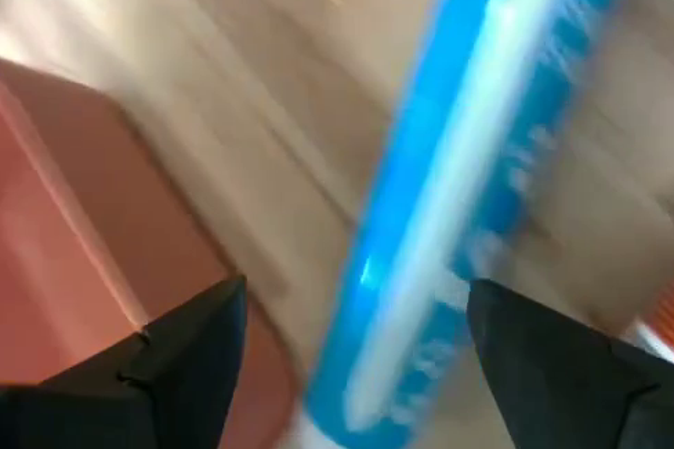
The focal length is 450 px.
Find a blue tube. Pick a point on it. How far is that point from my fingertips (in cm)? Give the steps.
Where the fingertips would meet: pixel (369, 302), depth ≈ 11.0 cm
Blue tube: pixel (520, 17), depth ≈ 11.7 cm
Ahead = object depth − fingertip depth = 11.7 − 11.0 = 0.7 cm
Right of the fingertips ≈ 4.0 cm
Down from the fingertips ≈ -7.3 cm
Distance = √(ahead² + right² + down²) = √(0.7² + 4.0² + (-7.3)²) = 8.4 cm
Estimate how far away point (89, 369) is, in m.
0.062
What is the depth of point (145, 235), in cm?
20.5
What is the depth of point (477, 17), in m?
0.122
